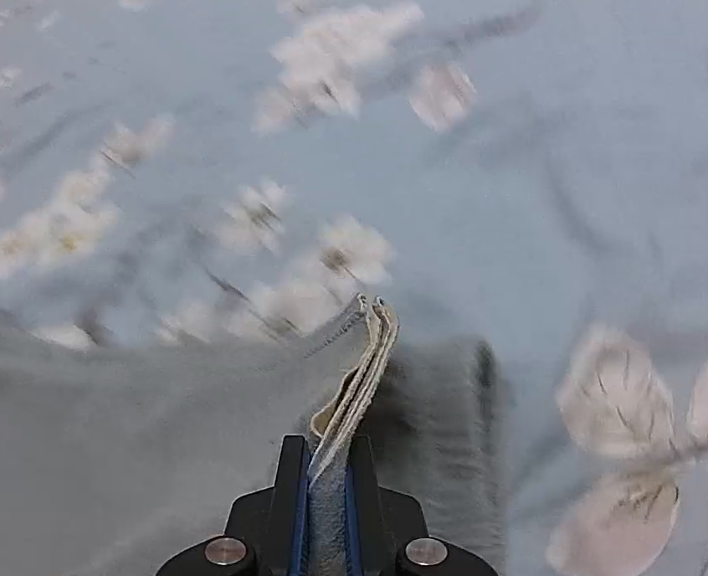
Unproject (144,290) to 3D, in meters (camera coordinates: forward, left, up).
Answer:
(0.259, 0.111, -0.001)

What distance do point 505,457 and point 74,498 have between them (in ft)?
0.555

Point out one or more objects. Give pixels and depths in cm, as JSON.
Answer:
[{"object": "bed cover", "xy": [624, 157], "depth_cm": 21.4}, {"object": "pants", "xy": [95, 443], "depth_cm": 18.6}]

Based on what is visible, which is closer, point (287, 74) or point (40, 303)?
point (40, 303)

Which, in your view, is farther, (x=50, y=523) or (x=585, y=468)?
(x=50, y=523)

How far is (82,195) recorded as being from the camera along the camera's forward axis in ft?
1.104

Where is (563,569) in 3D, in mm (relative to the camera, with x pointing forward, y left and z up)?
(132, -66, -85)

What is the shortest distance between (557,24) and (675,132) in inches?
4.42

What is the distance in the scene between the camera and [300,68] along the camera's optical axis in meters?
0.330

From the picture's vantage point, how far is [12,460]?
7.72 inches

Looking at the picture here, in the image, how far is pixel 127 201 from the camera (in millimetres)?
312

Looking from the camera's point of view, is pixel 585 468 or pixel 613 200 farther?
pixel 613 200

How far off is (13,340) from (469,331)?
0.233 m

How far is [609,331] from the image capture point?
0.553 feet

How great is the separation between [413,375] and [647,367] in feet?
0.284

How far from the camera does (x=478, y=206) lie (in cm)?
22.4

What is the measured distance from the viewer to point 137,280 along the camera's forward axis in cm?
26.5

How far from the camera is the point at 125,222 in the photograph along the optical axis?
0.986 feet
